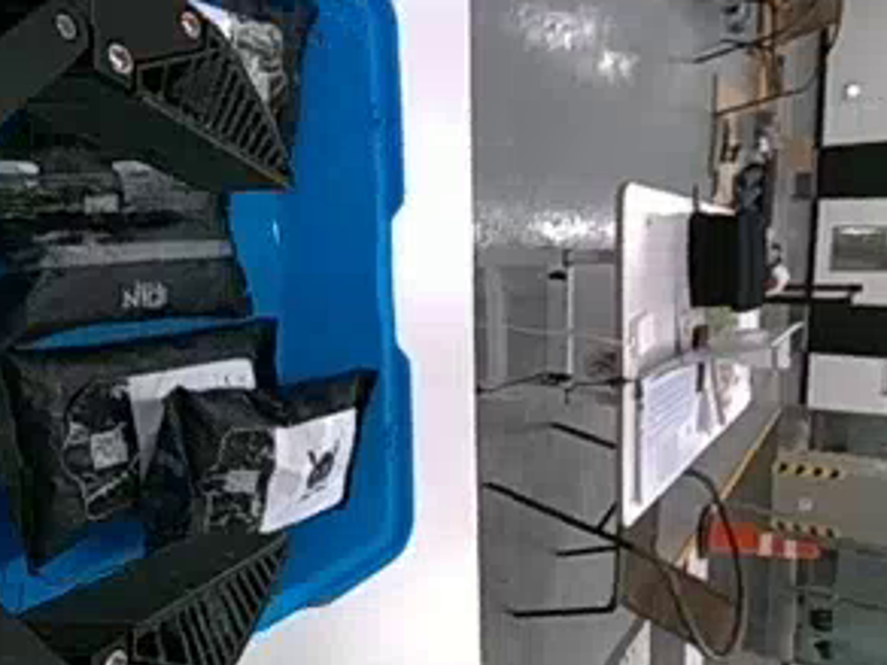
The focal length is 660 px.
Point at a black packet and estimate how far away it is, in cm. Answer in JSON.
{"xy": [253, 453], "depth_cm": 29.3}
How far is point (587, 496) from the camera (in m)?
2.876
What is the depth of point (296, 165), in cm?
37.1
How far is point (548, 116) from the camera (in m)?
2.332
